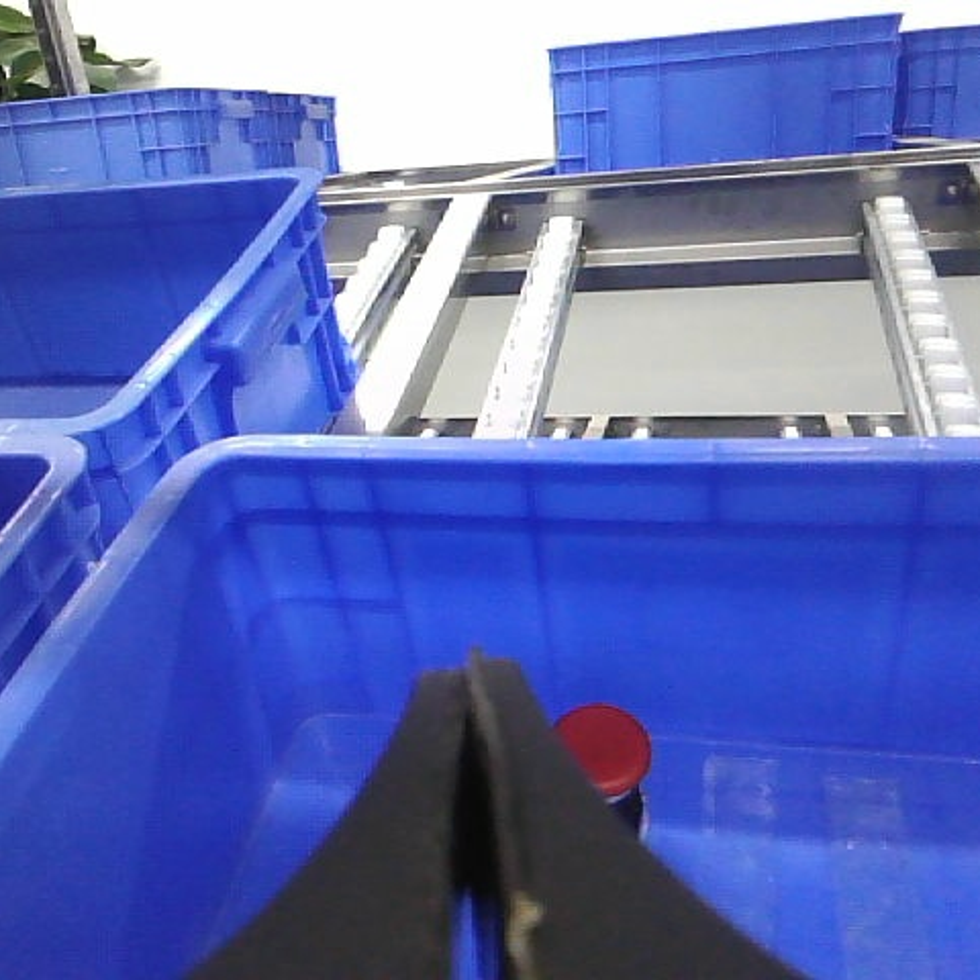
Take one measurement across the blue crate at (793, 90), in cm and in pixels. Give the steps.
Actual span ≈ 42.7 cm
Edges: (555, 107), (895, 81)
Span in the image = √((895 − 555)² + (107 − 81)²) = 341 px
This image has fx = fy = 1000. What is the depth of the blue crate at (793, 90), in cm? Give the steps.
Depth = focal length × actual span ÷ span in the image = 1000 × 42.7 ÷ 341 = 125.2 cm
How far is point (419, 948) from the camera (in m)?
0.064
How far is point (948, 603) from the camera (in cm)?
38.2
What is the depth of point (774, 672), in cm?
42.1
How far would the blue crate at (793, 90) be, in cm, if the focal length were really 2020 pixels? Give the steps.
Depth = focal length × actual span ÷ span in the image = 2020 × 42.7 ÷ 341 = 252.9 cm
